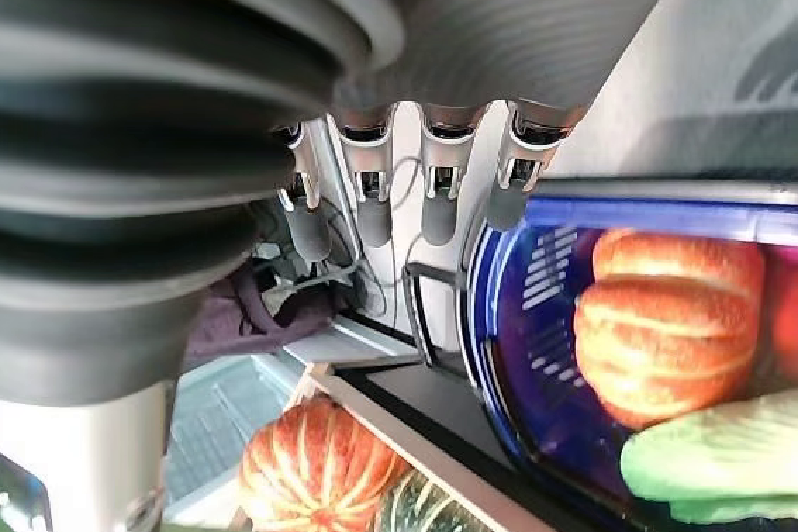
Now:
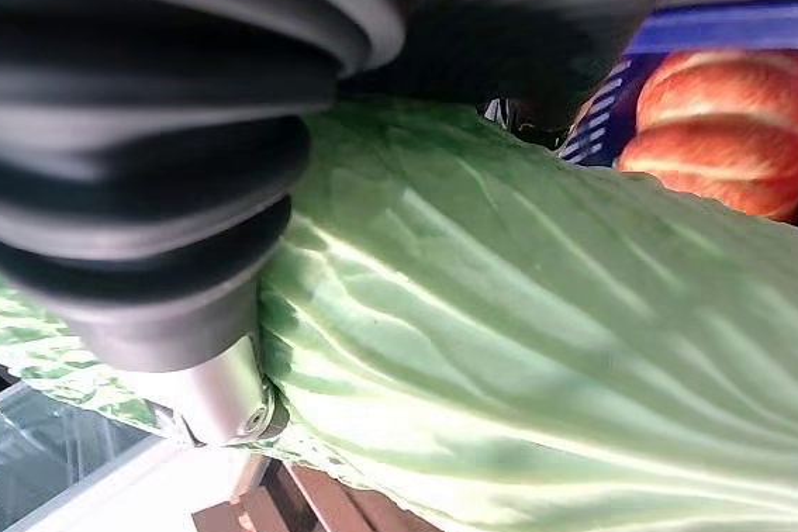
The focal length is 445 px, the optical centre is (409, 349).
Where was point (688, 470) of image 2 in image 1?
out of view
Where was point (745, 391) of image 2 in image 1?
out of view
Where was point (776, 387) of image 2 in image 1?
out of view
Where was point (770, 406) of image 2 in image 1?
out of view
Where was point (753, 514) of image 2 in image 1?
out of view
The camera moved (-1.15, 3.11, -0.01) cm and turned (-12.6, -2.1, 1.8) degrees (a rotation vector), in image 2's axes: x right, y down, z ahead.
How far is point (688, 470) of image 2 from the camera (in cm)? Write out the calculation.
Same point in image 1: out of view, so can't triangulate
Estimated depth ≈ 7.1 cm
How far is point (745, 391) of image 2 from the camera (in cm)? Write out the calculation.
Same point in image 1: out of view, so can't triangulate
Estimated depth ≈ 7.2 cm
